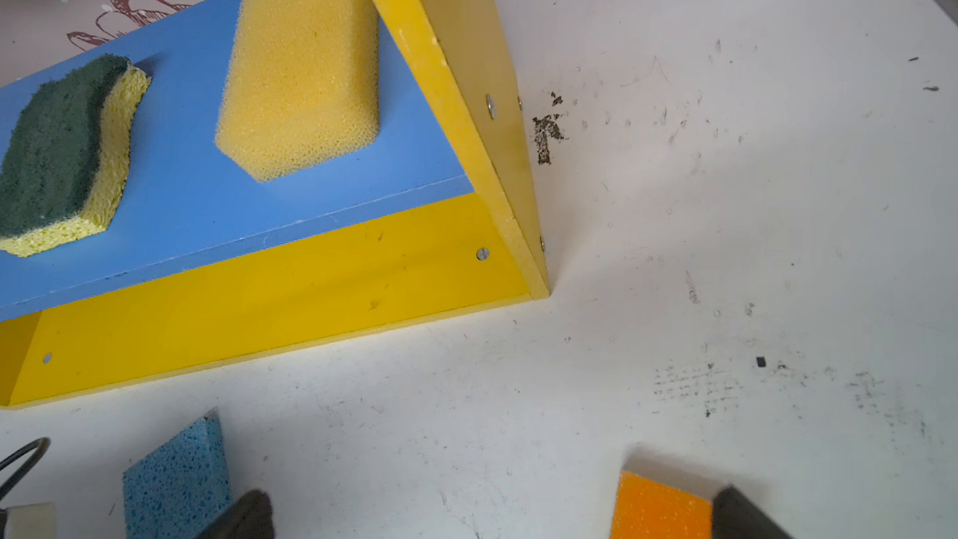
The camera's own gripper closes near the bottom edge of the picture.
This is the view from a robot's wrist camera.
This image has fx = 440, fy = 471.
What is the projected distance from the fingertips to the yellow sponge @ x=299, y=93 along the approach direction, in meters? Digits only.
0.14
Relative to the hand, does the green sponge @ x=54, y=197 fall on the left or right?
left
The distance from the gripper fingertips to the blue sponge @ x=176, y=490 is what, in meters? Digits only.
0.33
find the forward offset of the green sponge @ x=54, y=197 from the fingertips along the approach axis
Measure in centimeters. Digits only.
15
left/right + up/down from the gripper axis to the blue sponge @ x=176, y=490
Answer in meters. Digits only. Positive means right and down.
(-0.23, 0.19)
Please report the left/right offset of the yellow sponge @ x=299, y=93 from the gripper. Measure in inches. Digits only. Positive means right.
-3
